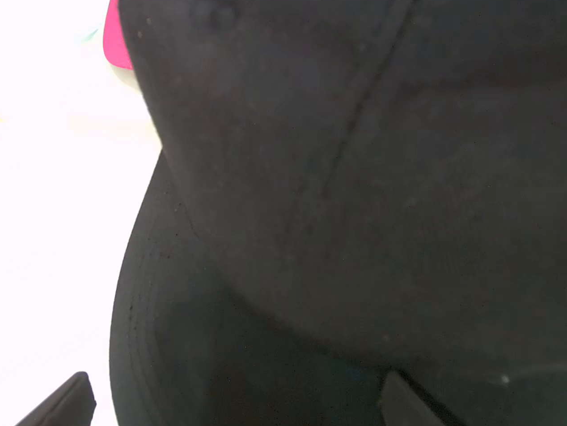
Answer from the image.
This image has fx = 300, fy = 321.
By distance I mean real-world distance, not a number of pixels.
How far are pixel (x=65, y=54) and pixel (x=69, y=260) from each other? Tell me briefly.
Around 16.9 cm.
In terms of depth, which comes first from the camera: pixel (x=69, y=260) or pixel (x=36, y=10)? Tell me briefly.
Pixel (x=69, y=260), it seems.
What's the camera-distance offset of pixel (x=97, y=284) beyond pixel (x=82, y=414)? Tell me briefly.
8.0 cm farther.
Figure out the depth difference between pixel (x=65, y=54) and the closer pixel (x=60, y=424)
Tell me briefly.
Just about 15.5 cm.
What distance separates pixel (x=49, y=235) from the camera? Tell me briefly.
Depth: 17.1 cm.
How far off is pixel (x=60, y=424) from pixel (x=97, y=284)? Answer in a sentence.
My estimate is 10.5 cm.
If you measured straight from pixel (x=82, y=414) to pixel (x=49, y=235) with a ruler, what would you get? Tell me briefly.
Just about 13.7 cm.
